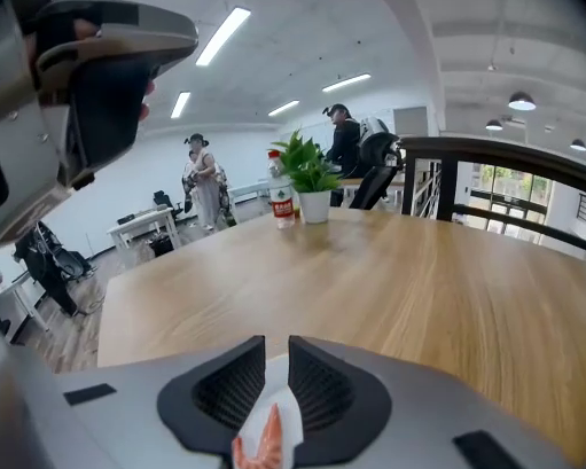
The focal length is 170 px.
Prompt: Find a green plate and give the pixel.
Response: green plate not found

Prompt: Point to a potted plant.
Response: (x=306, y=177)

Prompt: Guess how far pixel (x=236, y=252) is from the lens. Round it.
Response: about 44 centimetres

